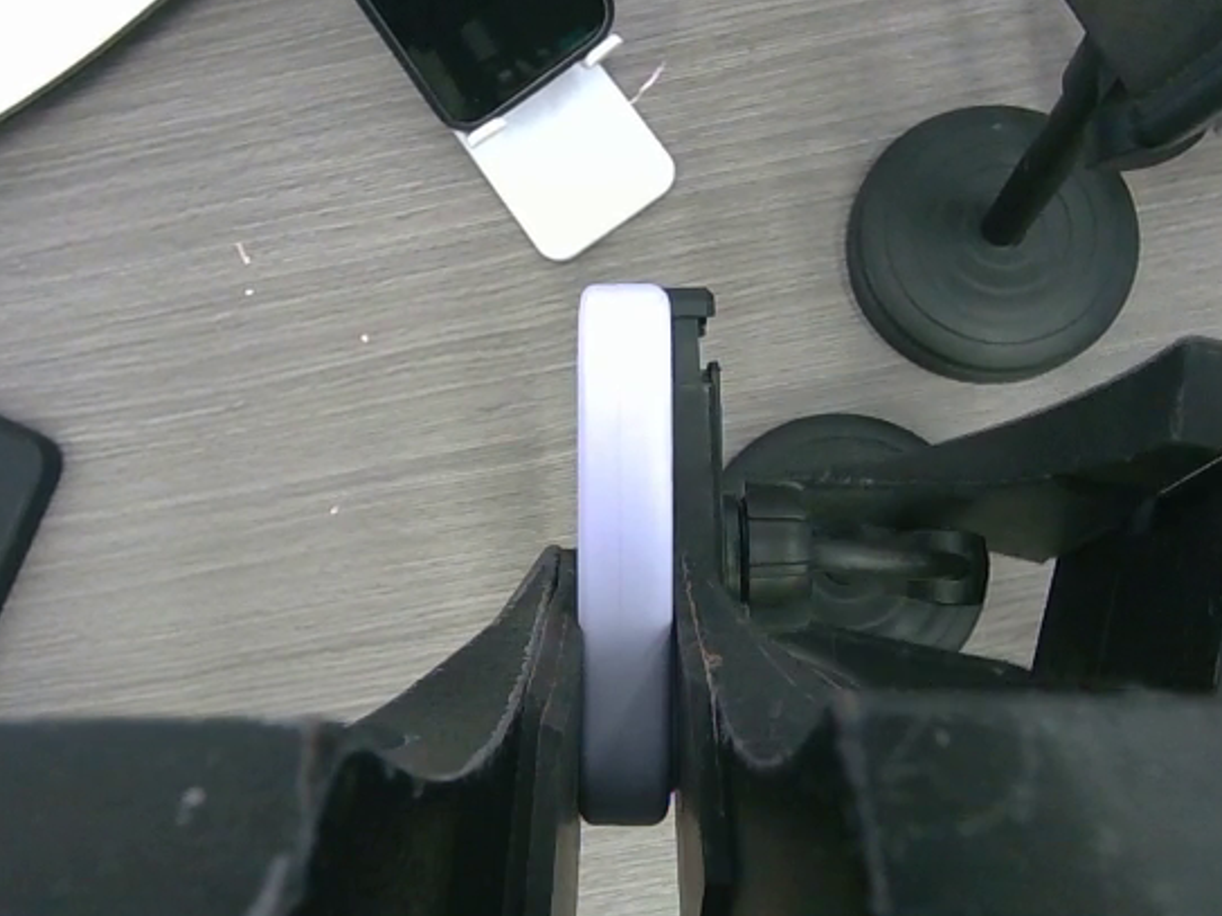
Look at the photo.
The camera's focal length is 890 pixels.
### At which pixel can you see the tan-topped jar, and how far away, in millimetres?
Tan-topped jar not found

